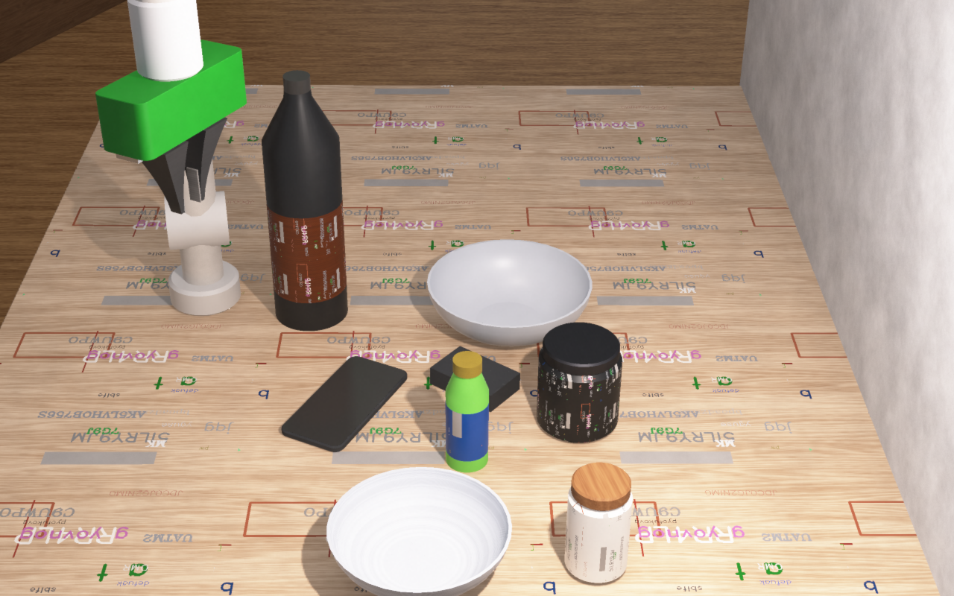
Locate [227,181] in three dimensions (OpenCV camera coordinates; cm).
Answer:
(-35.2, -16.5, 203.2)

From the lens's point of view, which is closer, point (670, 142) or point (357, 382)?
point (357, 382)

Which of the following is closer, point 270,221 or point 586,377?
point 586,377

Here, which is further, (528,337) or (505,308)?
(505,308)

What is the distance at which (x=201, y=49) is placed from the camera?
4.147 ft

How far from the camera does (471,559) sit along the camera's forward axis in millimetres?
1385

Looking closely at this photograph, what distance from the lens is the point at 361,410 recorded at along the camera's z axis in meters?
1.58

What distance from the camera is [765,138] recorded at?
2.13 metres

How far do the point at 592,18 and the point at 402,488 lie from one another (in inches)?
140.84

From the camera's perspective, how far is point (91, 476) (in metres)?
1.49

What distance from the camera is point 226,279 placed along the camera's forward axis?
175.1 cm

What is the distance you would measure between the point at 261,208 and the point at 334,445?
54.4 centimetres

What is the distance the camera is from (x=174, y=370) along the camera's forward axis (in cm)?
165.0

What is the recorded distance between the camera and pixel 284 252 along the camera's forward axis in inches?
65.60

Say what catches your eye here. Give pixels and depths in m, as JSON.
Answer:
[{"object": "bottle", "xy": [466, 414], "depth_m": 1.460}, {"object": "jar", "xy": [579, 382], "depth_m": 1.494}]

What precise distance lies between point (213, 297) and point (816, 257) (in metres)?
0.76

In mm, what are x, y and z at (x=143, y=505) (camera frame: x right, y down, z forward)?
(-337, 210, 1455)

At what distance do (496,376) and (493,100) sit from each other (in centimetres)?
76.8
